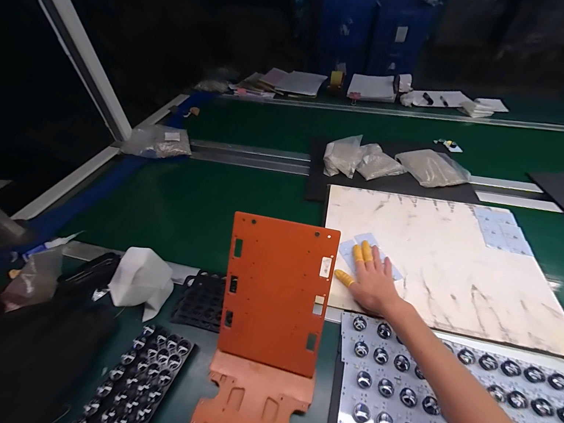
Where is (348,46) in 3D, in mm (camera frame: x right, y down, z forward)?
(561, -1389, 2055)

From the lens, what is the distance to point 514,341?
0.443 metres

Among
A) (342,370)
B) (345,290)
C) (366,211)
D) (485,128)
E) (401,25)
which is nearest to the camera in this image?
(342,370)

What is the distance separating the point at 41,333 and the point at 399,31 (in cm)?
254.0

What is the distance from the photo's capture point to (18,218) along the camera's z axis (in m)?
0.645

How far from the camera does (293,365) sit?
377mm

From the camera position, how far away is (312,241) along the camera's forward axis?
1.164ft

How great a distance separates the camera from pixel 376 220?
64.2 centimetres

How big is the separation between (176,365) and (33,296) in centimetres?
31.9

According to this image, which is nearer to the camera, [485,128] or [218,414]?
[218,414]

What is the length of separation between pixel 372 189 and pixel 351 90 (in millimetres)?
709

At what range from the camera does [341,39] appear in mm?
2031

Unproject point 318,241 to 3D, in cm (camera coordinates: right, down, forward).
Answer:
(5.3, 4.4, 35.3)

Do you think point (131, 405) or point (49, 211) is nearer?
point (131, 405)

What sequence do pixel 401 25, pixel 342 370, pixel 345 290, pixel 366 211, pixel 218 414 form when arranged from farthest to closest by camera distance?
1. pixel 401 25
2. pixel 366 211
3. pixel 345 290
4. pixel 342 370
5. pixel 218 414

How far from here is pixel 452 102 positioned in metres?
1.154

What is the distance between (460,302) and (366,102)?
97.0 cm

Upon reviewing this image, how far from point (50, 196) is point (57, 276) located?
1.184 ft

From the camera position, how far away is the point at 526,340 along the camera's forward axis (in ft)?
1.447

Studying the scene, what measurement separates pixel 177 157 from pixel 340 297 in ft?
2.299

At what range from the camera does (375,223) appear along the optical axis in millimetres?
637

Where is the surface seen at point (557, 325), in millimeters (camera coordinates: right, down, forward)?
(519, 214, 462)

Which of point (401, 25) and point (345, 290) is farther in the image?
point (401, 25)
